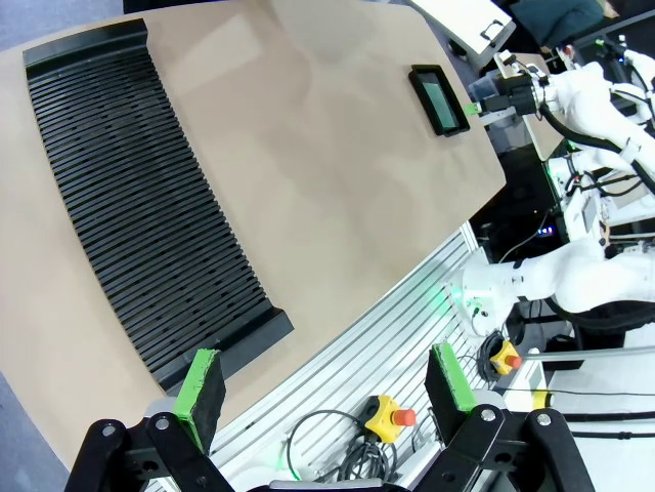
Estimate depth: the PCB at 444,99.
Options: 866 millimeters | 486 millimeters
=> 866 millimeters
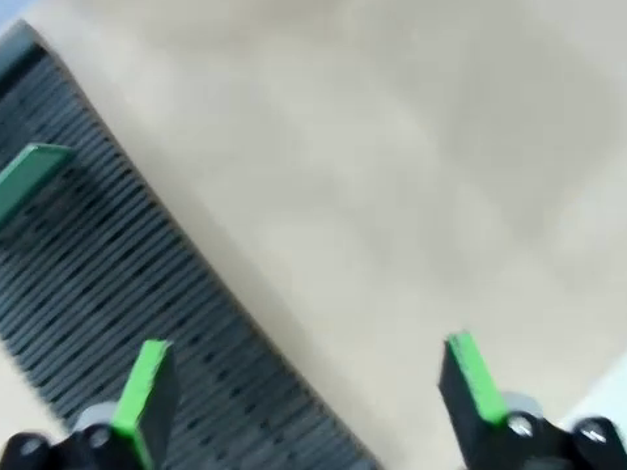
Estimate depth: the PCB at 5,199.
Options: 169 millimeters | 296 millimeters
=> 296 millimeters
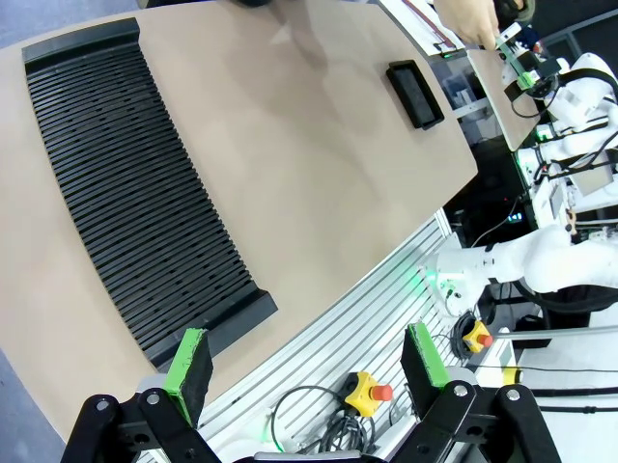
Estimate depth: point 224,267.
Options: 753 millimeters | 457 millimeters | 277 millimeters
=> 457 millimeters
